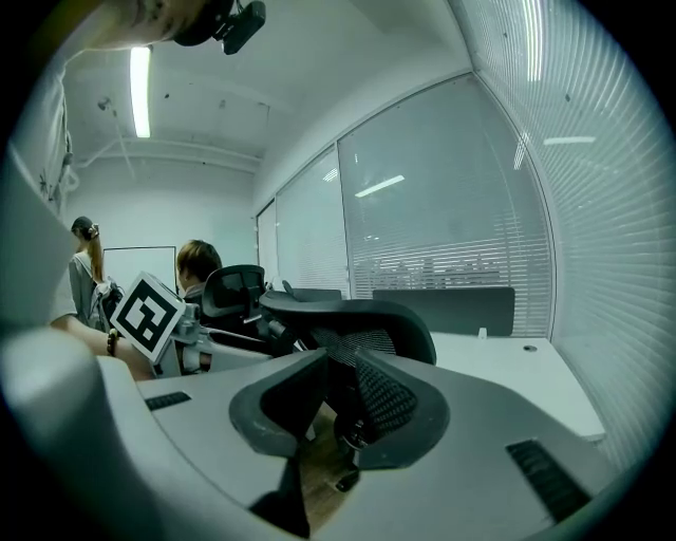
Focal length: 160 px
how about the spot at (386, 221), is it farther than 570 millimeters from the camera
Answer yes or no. yes
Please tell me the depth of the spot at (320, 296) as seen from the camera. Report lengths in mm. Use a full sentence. The spot at (320, 296) appears at a camera distance of 1458 millimeters.
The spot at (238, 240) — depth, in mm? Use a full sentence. The spot at (238, 240) is at a depth of 2625 millimeters.
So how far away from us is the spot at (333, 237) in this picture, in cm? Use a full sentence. The depth of the spot at (333, 237) is 133.6 centimeters.
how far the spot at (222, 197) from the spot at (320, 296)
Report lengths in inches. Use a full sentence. A string stretched from the spot at (222, 197) to the spot at (320, 296) would measure 109.3 inches.
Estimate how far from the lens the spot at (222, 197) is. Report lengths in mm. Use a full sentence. Looking through the camera, the spot at (222, 197) is about 2431 millimeters away.
